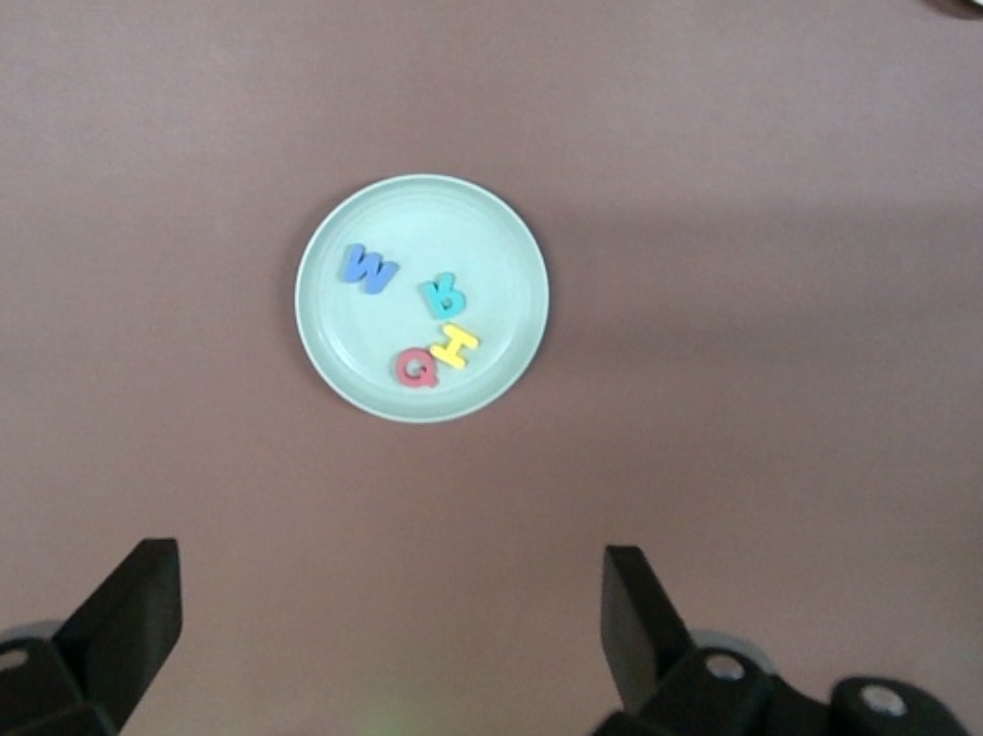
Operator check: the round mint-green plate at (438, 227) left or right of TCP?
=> right
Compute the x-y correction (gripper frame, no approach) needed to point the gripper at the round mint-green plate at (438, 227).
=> 10mm to the right and 92mm up
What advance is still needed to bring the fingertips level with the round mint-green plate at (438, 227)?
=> around 416mm
